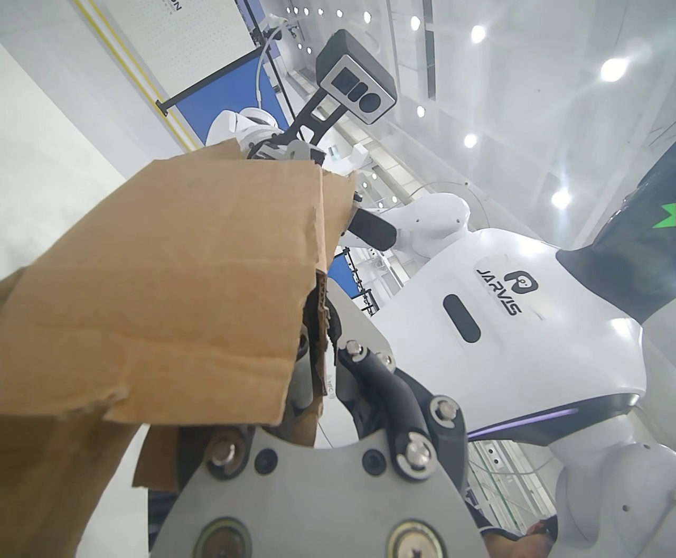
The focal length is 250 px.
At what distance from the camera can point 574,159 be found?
122.47 inches

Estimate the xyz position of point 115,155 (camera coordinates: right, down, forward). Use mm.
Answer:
(-1278, -785, 1474)

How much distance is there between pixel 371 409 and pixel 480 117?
537.9cm

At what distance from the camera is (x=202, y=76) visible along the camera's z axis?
7.169ft

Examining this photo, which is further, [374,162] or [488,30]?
[374,162]

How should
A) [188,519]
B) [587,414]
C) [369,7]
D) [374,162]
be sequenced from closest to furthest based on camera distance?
[188,519] < [587,414] < [369,7] < [374,162]

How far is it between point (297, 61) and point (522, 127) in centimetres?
531.9

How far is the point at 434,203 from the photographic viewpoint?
1.545 ft

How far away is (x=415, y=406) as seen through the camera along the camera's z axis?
71 millimetres

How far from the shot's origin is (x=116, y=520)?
24.0cm

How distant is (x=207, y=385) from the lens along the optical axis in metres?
0.055

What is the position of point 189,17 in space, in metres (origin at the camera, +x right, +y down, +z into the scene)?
(-1.075, -2.141, 1.849)

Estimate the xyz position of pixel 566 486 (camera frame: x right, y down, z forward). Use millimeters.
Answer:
(293, 244, 269)

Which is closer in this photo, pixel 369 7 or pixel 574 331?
pixel 574 331

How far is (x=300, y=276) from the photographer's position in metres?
0.067

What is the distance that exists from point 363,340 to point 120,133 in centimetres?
228.3

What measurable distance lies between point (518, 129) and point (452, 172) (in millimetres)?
1396

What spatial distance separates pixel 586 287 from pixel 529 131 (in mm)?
4686

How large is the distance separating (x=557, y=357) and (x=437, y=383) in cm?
13.0

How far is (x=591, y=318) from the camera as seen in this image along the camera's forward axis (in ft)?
0.842

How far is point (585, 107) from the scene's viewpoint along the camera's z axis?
2.726 m

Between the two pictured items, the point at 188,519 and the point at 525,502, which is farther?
the point at 525,502

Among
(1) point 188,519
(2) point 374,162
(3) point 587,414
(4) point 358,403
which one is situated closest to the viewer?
(1) point 188,519
